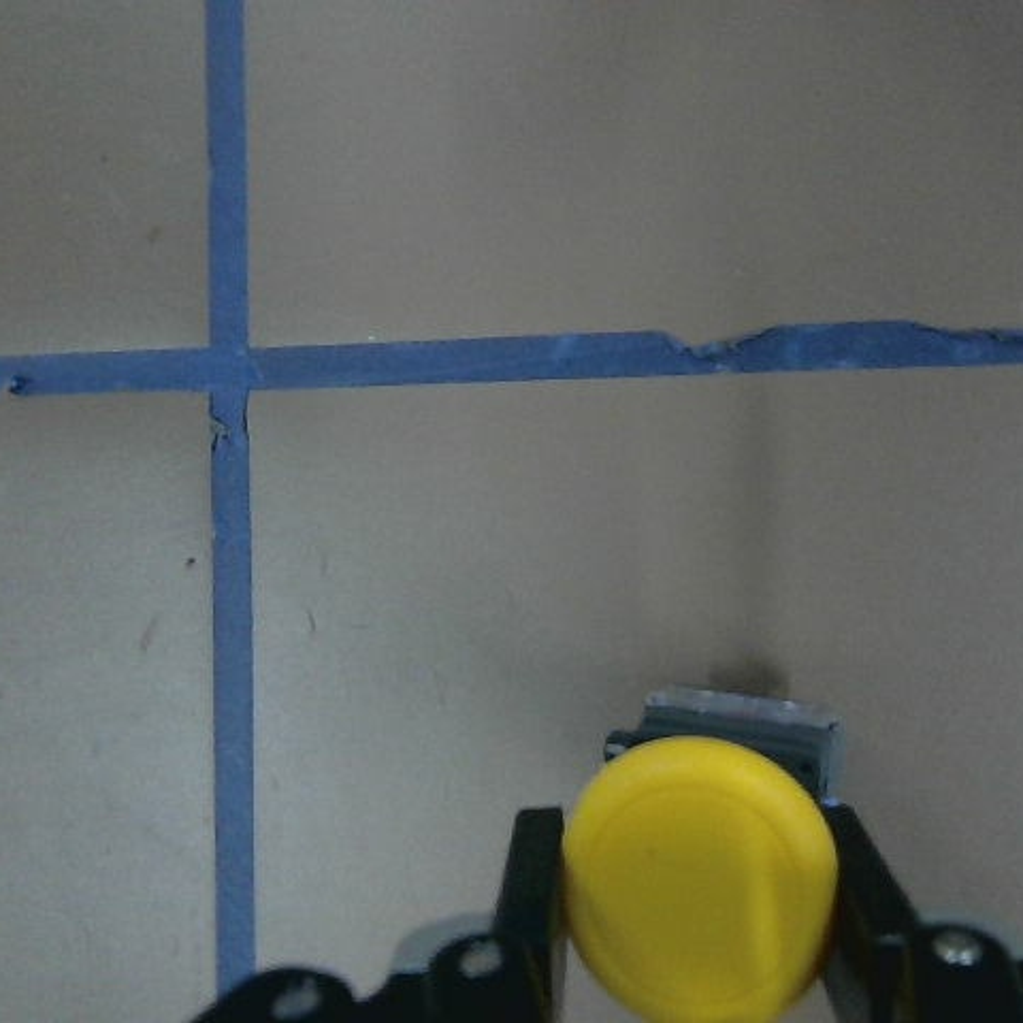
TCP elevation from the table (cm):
5.6
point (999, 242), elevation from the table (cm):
0.0
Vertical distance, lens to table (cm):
21.5
